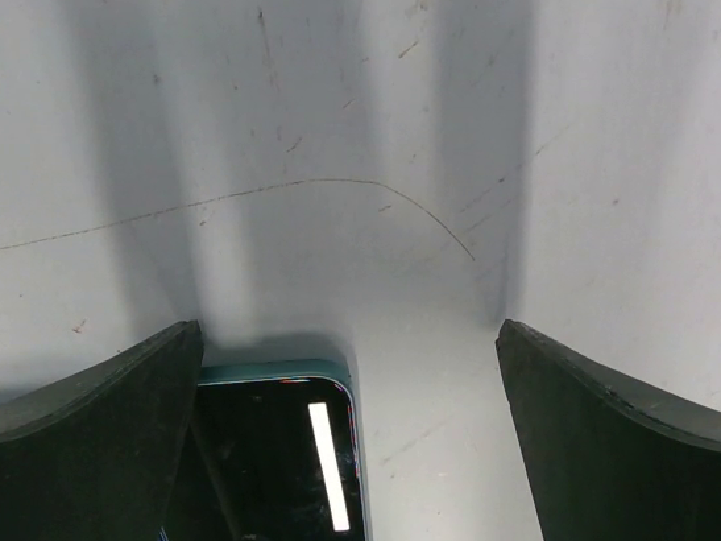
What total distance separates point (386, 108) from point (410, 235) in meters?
0.035

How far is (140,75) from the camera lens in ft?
0.404

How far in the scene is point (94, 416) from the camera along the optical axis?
8.8 cm

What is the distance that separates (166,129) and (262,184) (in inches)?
1.07

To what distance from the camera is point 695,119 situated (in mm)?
136

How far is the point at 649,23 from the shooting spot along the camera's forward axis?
0.411ft

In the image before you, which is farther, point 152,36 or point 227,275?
point 227,275

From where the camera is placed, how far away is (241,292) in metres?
0.149

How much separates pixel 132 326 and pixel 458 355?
3.93 inches

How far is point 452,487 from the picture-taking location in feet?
0.616

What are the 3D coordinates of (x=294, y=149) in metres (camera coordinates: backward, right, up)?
(-0.133, -0.017, 0.031)

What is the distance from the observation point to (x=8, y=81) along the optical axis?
12.2 centimetres

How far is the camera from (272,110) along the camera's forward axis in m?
0.128

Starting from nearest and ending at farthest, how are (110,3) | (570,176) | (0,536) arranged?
(0,536)
(110,3)
(570,176)

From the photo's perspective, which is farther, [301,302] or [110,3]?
[301,302]

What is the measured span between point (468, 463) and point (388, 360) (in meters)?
0.054

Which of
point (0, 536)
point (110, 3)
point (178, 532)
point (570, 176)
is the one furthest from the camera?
point (178, 532)

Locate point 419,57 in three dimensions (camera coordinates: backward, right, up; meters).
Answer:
(-0.125, 0.014, 0.052)

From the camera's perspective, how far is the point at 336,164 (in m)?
0.135

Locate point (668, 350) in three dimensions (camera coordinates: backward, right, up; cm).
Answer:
(-16.7, 10.0, -2.6)

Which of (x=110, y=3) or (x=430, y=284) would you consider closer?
(x=110, y=3)

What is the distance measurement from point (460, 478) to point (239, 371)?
0.091 meters

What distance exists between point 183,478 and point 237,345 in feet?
0.171
